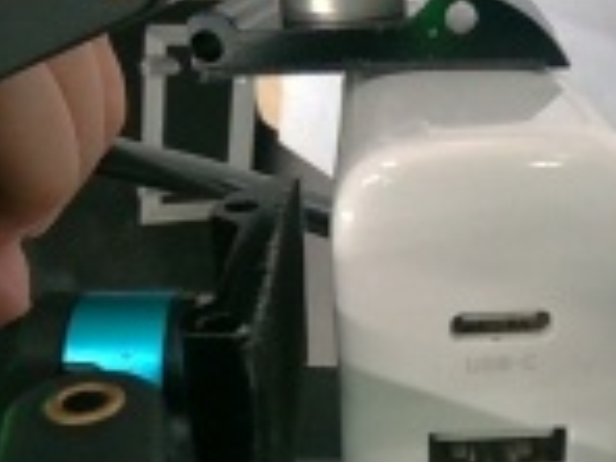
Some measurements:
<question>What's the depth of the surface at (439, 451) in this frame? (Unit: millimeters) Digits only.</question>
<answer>98</answer>
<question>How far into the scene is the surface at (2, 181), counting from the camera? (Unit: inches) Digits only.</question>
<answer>5.9</answer>
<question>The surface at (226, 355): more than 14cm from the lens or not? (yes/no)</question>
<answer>no</answer>
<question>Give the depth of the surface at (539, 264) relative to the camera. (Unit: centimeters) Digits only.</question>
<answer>9.5</answer>
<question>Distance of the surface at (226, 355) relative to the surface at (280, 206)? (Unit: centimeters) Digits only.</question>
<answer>2.7</answer>
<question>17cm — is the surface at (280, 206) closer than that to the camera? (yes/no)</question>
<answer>yes</answer>
